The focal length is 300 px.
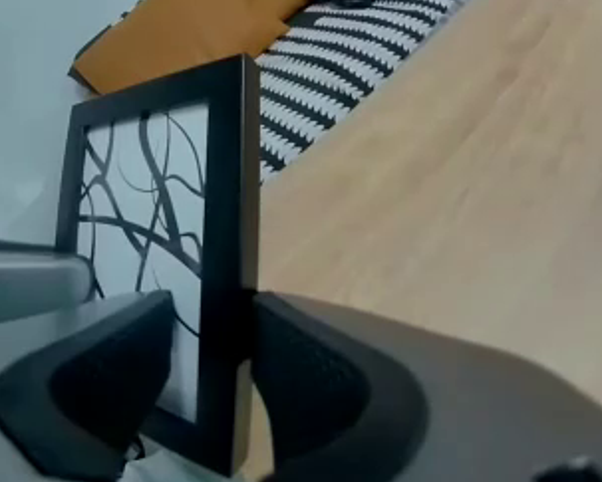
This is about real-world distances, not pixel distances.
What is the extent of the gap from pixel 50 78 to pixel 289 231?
0.92m

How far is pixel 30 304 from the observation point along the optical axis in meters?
0.09

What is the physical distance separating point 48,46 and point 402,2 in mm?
1048

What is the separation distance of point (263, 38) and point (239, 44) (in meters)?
0.07

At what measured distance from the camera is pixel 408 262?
1.149 feet

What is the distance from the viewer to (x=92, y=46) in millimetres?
559

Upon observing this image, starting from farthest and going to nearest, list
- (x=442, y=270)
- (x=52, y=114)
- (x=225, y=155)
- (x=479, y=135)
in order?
(x=52, y=114) > (x=479, y=135) > (x=442, y=270) > (x=225, y=155)

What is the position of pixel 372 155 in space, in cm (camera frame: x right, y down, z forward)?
(10.1, -11.2, 41.2)

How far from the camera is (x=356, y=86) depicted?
1.896 ft

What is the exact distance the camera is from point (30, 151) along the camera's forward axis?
72.4 centimetres

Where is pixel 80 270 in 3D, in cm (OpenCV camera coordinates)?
(-9.7, 1.9, 11.5)

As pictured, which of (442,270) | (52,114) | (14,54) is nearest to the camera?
(442,270)

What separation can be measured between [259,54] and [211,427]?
815 mm

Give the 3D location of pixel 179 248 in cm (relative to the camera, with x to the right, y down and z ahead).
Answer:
(-4.6, 0.5, 11.1)

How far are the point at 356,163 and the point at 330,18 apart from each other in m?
0.54

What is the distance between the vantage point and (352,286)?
0.36 meters

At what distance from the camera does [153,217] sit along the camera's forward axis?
0.11 metres

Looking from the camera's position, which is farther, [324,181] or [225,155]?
[324,181]

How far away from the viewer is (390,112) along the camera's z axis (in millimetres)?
426

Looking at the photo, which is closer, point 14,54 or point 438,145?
point 438,145

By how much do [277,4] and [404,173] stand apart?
0.69m

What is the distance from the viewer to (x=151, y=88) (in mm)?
103

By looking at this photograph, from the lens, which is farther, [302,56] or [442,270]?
[302,56]
